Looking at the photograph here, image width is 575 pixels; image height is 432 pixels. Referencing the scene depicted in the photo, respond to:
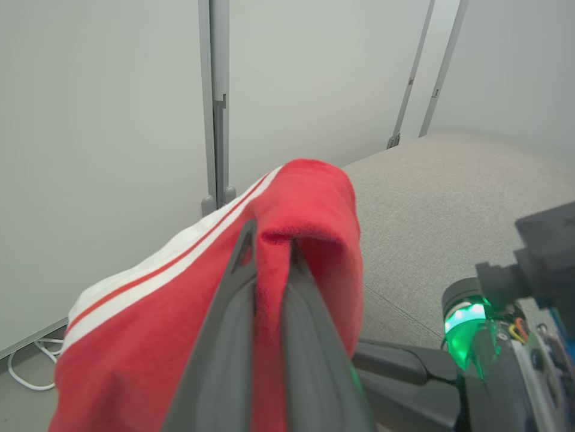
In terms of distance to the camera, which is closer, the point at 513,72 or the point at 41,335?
the point at 41,335

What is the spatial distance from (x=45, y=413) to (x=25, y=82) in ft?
1.99

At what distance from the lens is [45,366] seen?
600 millimetres

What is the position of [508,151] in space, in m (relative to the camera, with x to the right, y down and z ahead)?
(0.685, -0.200, 0.912)

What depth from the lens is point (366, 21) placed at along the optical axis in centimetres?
93.2

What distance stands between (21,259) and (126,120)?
12.83 inches

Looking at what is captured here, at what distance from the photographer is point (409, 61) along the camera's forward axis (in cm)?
124.6

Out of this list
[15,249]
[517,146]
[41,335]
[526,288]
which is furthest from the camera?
[517,146]

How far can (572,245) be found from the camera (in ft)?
0.26

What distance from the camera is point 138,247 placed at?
2.276 ft

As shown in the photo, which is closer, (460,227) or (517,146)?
(460,227)

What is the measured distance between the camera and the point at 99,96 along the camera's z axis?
1.634 feet

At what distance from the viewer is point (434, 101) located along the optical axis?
50.28 inches

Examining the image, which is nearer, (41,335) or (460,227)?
(460,227)

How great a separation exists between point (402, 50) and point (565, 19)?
51.1cm

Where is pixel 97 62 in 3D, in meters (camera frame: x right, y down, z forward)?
(-0.328, -0.266, 0.474)

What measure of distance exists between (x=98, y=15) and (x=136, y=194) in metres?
0.34

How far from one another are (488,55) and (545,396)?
1.36 metres

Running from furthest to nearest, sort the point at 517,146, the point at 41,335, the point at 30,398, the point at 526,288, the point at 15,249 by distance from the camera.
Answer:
the point at 517,146 → the point at 41,335 → the point at 30,398 → the point at 15,249 → the point at 526,288

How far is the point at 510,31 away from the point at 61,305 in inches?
62.64

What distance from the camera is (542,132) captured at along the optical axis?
1.06 m

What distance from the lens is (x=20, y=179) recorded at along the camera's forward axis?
458mm

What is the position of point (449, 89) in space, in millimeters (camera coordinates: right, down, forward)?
(681, -530, 1225)
